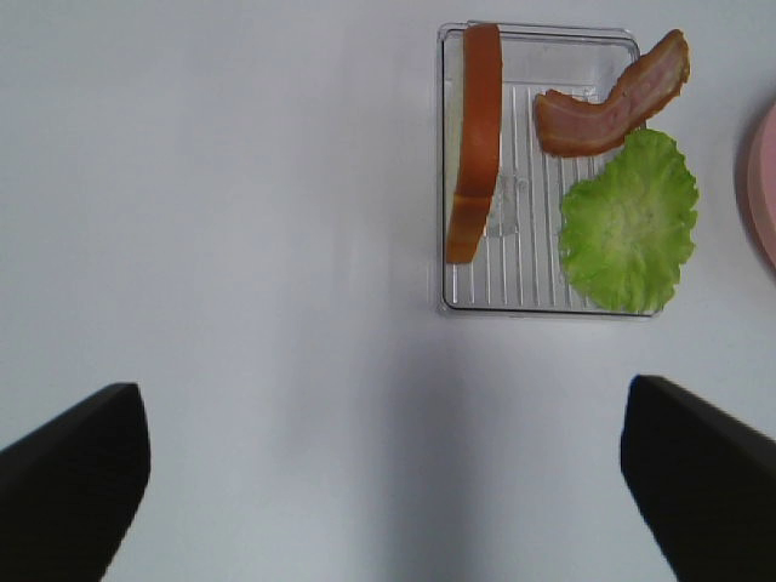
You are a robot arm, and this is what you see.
the bacon strip located at (572,126) lateral displacement from the gripper axis	13.9cm to the right
the lettuce left/right of gripper	right
gripper advance to level with the bacon strip located at (572,126)	33.5cm
Cam-frame end effector up/down to face the bacon strip located at (572,126)	up
the lettuce along-axis distance ahead of gripper	27.4cm
